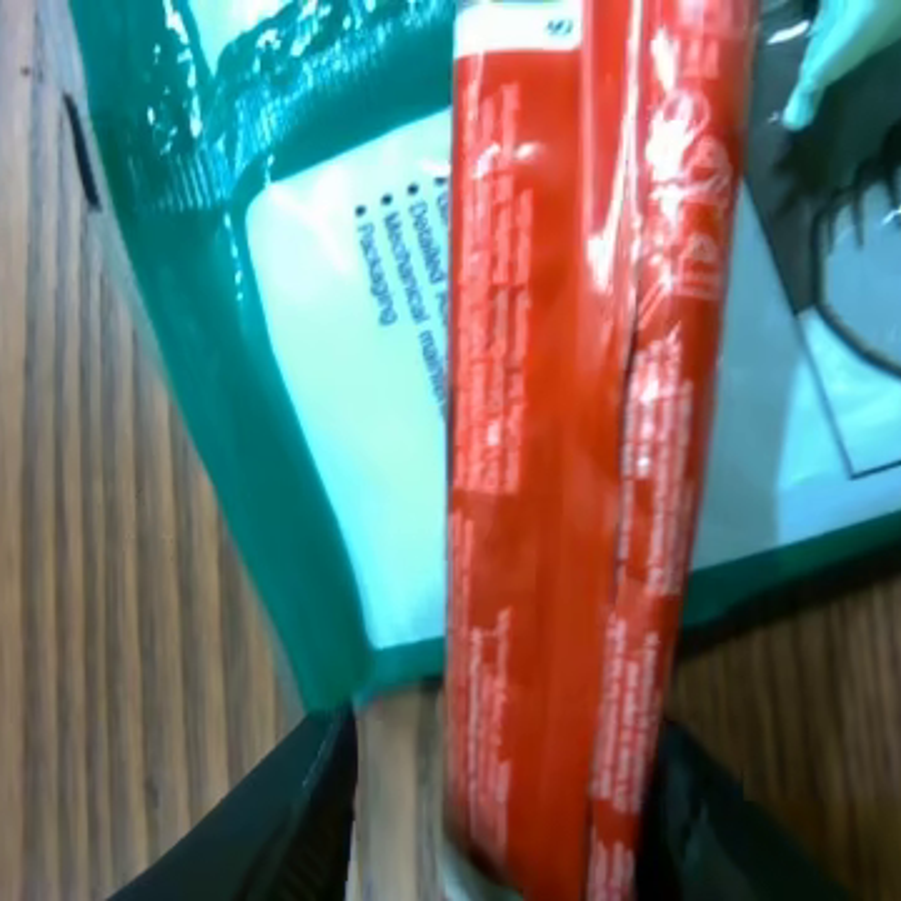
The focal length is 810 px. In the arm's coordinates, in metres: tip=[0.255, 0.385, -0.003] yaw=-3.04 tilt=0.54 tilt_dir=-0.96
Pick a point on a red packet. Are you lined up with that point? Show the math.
Red packet: at (576, 376)
Spot straight below the gripper: (492, 746)
Error right in the picture ≈ 0.014 m
Error up in the picture ≈ 0.040 m
Picture right, in the arm's axes = (cos(yaw), sin(yaw)) = (cos(-3.04), sin(-3.04)) = (-0.995, -0.101)
Picture up, in the arm's axes = (-sin(yaw), cos(yaw)) = (0.101, -0.995)
Move = error right × picture right + error up × picture up = 0.014 × (-0.995, -0.101) + 0.040 × (0.101, -0.995) = (-0.010, -0.041) m
New position = tip + move = (0.255, 0.385) + (-0.010, -0.041) = (0.245, 0.344) m
Length of the move = √((-0.010)² + (-0.041)²) = 0.042 m
Lined up (within 0.02 m)? 0.042 ≥ 0.02, so no
